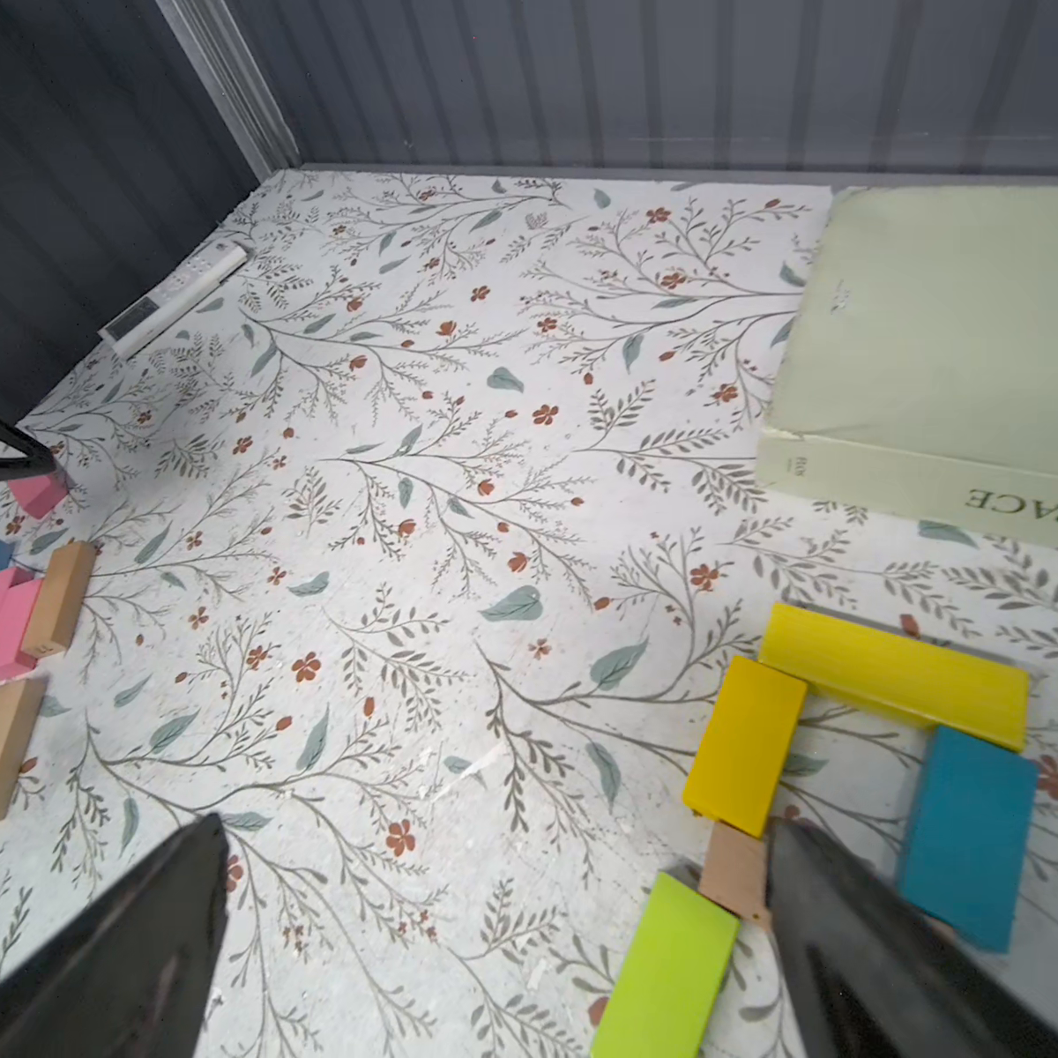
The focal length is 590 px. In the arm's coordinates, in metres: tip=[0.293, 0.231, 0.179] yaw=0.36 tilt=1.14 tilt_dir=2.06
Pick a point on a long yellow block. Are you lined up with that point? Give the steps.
Long yellow block: at (891, 674)
Where the gripper would land, going straight down: (624, 945)
Offset right in the image ≈ 0.116 m
Offset up in the image ≈ 0.081 m
Image right, in the arm's axes = (cos(yaw), sin(yaw)) = (cos(0.36), sin(0.36)) = (0.936, 0.352)
Image up, in the arm's axes = (-sin(yaw), cos(yaw)) = (-0.352, 0.936)
Move = offset right × image right + offset up × image up = 0.116 × (0.936, 0.352) + 0.081 × (-0.352, 0.936) = (0.080, 0.117) m
Target = tip + move = (0.293, 0.231) + (0.080, 0.117) = (0.373, 0.348) m
Distance to move = √(0.080² + 0.117²) = 0.142 m
Lined up (within 0.02 m)? 0.142 ≥ 0.02, so no
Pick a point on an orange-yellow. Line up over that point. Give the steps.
Orange-yellow: at (748, 742)
Where the gripper would land, going straight down: (624, 945)
Offset right in the image ≈ 0.057 m
Offset up in the image ≈ 0.062 m
Image right, in the arm's axes = (cos(yaw), sin(yaw)) = (cos(0.36), sin(0.36)) = (0.936, 0.352)
Image up, in the arm's axes = (-sin(yaw), cos(yaw)) = (-0.352, 0.936)
Move = offset right × image right + offset up × image up = 0.057 × (0.936, 0.352) + 0.062 × (-0.352, 0.936) = (0.032, 0.078) m
Target = tip + move = (0.293, 0.231) + (0.032, 0.078) = (0.325, 0.309) m
Distance to move = √(0.032² + 0.078²) = 0.084 m
Lined up before the move (within 0.02 m)? 0.084 ≥ 0.02, so no
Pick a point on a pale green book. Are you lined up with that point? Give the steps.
Pale green book: at (1057, 365)
Where the gripper would land, going straight down: (624, 945)
Offset right in the image ≈ 0.212 m
Offset up in the image ≈ 0.187 m
Image right, in the arm's axes = (cos(yaw), sin(yaw)) = (cos(0.36), sin(0.36)) = (0.936, 0.352)
Image up, in the arm's axes = (-sin(yaw), cos(yaw)) = (-0.352, 0.936)
Move = offset right × image right + offset up × image up = 0.212 × (0.936, 0.352) + 0.187 × (-0.352, 0.936) = (0.133, 0.250) m
Target = tip + move = (0.293, 0.231) + (0.133, 0.250) = (0.426, 0.481) m
Distance to move = √(0.133² + 0.250²) = 0.283 m
Lined up (within 0.02 m)? 0.283 ≥ 0.02, so no
